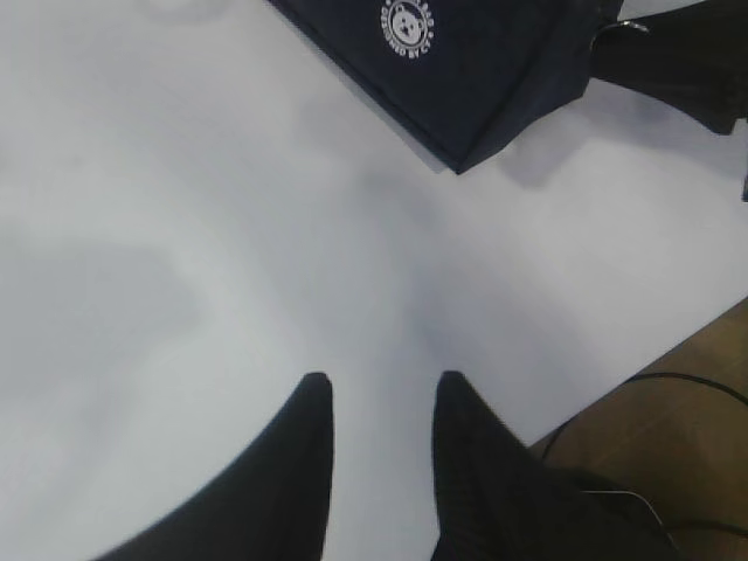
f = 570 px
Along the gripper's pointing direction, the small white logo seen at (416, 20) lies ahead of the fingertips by 20 cm.
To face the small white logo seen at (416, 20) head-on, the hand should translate 2 cm to the right and 8 cm up.
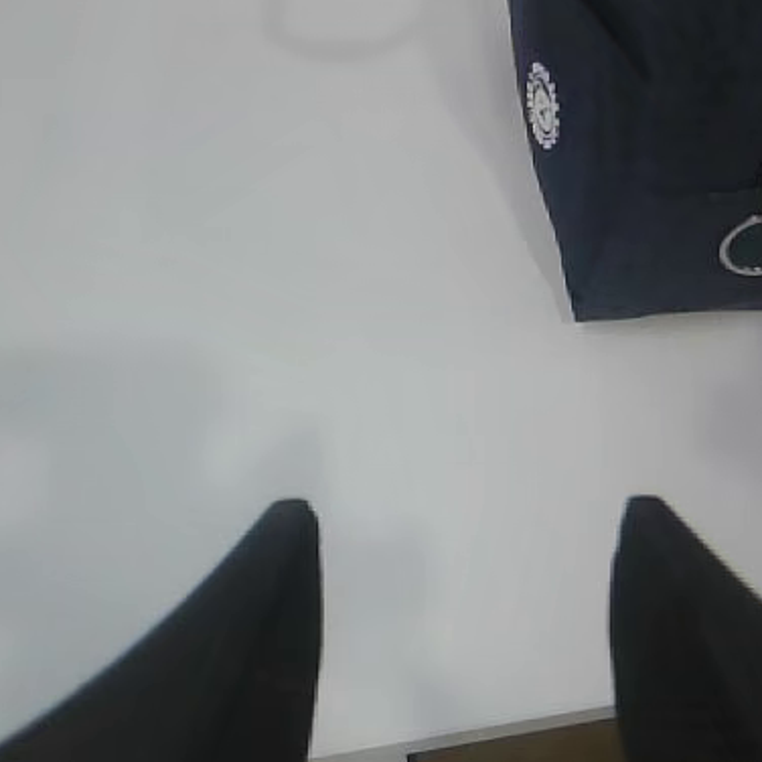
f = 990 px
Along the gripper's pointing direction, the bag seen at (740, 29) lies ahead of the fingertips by 21 cm.
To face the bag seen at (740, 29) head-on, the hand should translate 8 cm to the right and 5 cm up.
